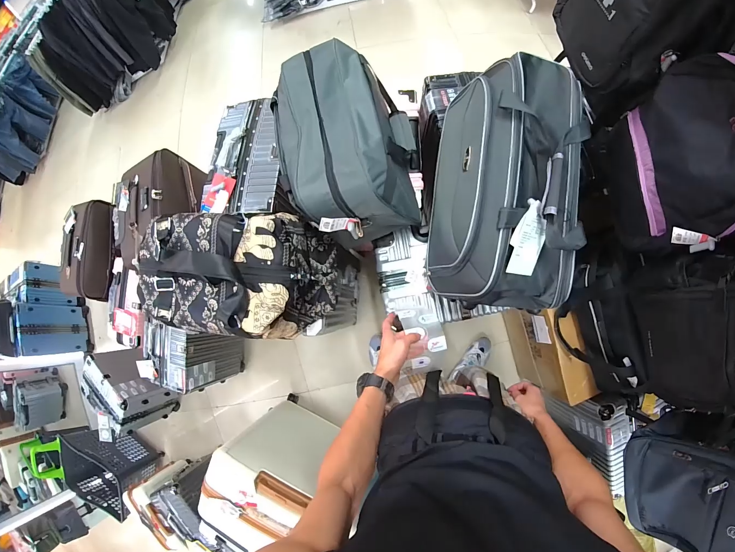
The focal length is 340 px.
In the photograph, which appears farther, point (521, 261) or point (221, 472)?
point (221, 472)

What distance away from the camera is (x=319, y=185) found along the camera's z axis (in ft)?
2.007

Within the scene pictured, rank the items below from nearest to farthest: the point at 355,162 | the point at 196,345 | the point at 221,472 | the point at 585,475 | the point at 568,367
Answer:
the point at 585,475
the point at 355,162
the point at 221,472
the point at 568,367
the point at 196,345

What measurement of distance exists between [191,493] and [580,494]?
4.503ft

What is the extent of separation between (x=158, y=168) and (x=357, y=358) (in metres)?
1.128

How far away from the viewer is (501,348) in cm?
143.0

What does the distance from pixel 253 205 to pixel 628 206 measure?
3.175 feet

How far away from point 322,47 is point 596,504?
0.995m

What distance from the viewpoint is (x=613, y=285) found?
0.646 metres

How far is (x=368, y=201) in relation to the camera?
63.9 centimetres

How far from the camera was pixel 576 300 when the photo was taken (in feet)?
2.666

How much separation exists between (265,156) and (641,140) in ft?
3.153

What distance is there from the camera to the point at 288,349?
4.962ft

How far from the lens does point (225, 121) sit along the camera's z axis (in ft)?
3.161

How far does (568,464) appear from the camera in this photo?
0.411m

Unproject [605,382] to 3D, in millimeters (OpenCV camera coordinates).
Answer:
(700, 326, 781)

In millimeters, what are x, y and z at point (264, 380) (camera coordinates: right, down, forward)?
(-505, 485, 1491)

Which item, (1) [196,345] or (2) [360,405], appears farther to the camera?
(1) [196,345]

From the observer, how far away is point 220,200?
0.909 metres

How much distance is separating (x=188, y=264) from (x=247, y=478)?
0.594 metres

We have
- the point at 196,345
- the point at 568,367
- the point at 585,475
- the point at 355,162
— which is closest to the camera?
the point at 585,475

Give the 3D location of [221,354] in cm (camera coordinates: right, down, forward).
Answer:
(-59.6, 30.3, 123.1)

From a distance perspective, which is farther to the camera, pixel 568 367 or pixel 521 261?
pixel 568 367
